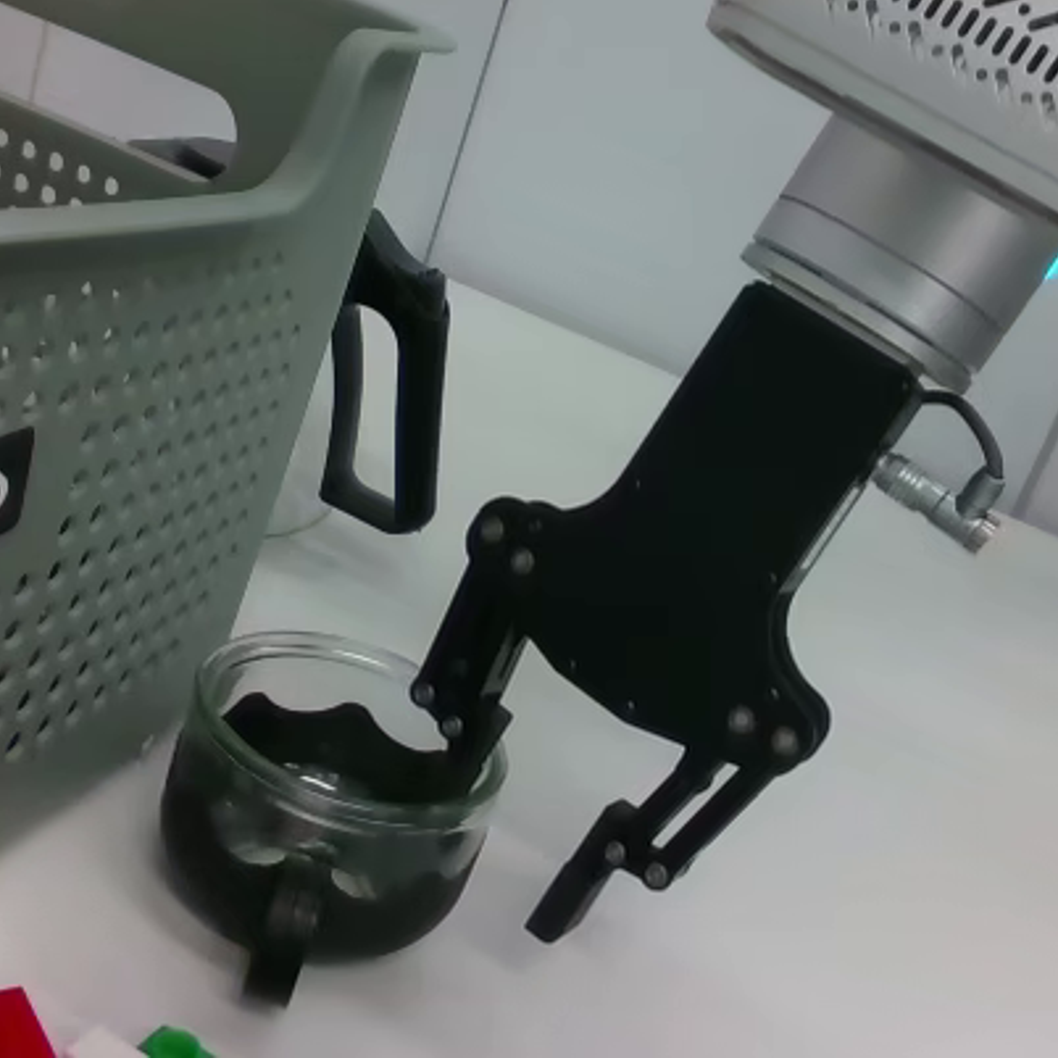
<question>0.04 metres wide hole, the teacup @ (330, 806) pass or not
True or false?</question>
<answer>False</answer>
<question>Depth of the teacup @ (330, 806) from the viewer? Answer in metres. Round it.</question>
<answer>0.35 metres</answer>
